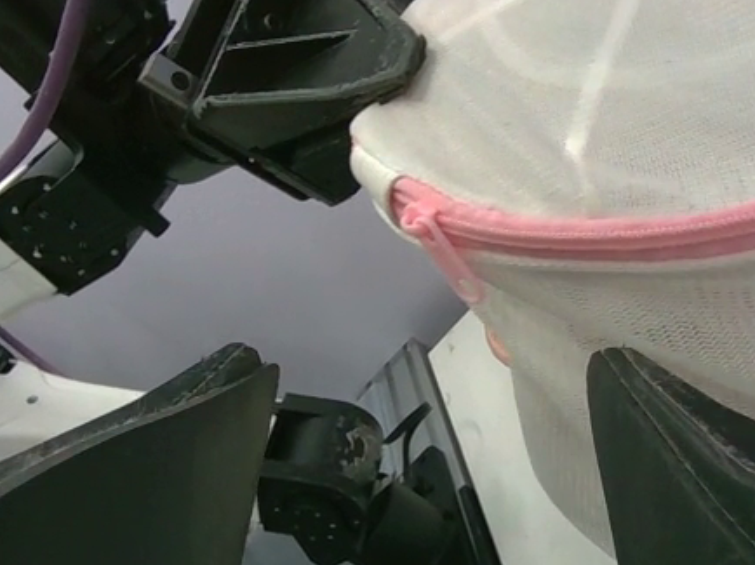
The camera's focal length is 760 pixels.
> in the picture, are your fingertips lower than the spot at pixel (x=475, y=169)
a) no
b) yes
b)
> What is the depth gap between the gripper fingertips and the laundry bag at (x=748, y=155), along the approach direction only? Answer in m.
0.019 m
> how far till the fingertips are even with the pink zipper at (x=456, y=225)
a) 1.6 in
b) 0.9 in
b)
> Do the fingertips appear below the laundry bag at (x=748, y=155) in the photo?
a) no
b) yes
b)
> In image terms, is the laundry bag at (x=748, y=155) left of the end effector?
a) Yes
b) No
b)
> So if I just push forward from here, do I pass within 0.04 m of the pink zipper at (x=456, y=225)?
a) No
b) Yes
b)
